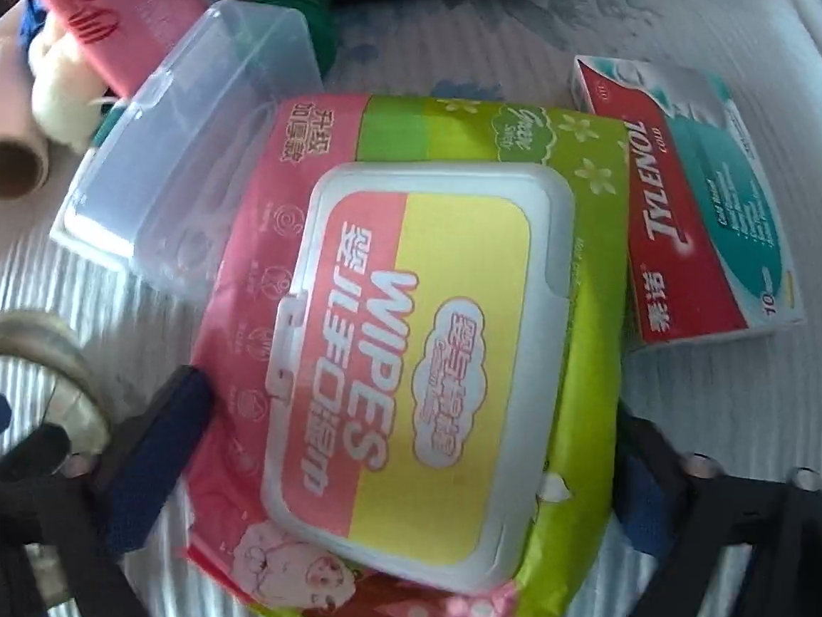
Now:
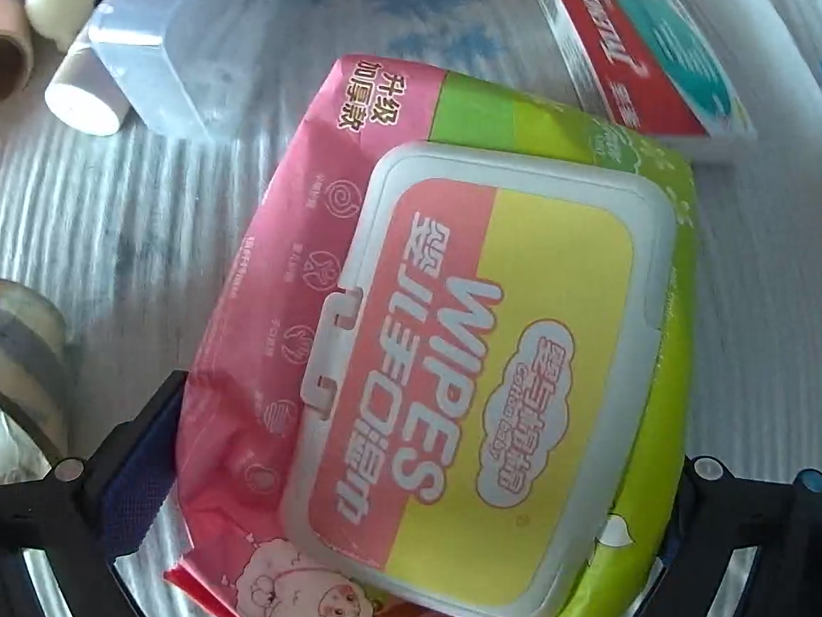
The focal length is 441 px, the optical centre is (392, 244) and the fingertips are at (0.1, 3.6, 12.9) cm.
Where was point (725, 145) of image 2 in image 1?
[765, 329]
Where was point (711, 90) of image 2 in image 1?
[762, 261]
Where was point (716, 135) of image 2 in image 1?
[757, 326]
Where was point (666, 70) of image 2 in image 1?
[714, 239]
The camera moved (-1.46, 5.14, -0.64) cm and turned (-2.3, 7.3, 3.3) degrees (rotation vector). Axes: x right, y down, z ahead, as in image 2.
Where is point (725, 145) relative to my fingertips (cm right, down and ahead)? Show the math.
Match in image 1: (765, 329)
Lens distortion: too large to triangulate
Estimated depth ≈ 12.3 cm
Right of the camera ≈ 12.1 cm
Down from the camera ≈ -3.6 cm
Offset = (right, down, depth) - fingertips = (12.1, -3.6, 12.3) - (0.1, 3.6, 12.9) = (12.0, -7.2, -0.6) cm
Between the fingers? no
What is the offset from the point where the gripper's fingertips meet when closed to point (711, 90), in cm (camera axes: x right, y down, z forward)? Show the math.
Match in image 1: (762, 261)
Lens distortion: too large to triangulate
Estimated depth ≈ 12.5 cm
Right of the camera ≈ 11.9 cm
Down from the camera ≈ -5.7 cm
Offset = (right, down, depth) - fingertips = (11.9, -5.7, 12.5) - (0.1, 3.6, 12.9) = (11.8, -9.3, -0.4) cm
Between the fingers? no
